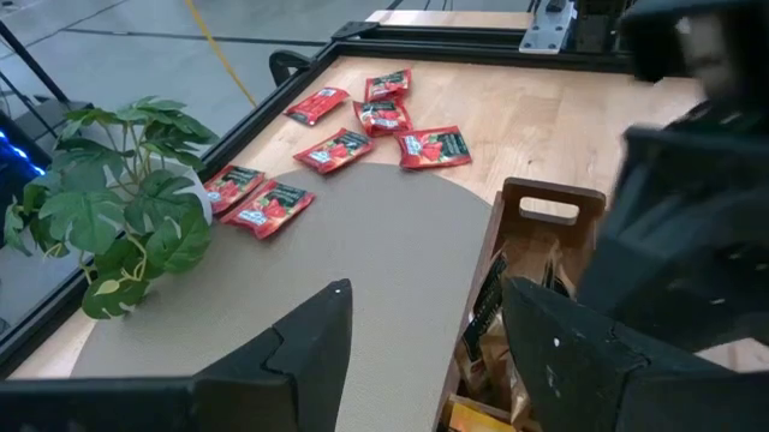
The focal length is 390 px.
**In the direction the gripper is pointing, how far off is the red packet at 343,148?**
13.7 inches

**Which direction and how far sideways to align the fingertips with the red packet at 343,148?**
2.5 inches left

